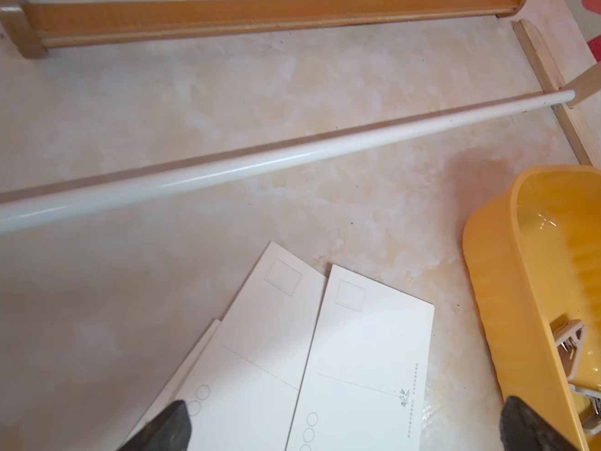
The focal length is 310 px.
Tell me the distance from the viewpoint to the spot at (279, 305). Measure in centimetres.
20.3
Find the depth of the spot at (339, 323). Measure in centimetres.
20.9
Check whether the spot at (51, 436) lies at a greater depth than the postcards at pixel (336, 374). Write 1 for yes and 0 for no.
0
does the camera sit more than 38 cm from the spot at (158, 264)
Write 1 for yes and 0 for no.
0
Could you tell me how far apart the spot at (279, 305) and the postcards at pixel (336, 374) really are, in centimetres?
5.7
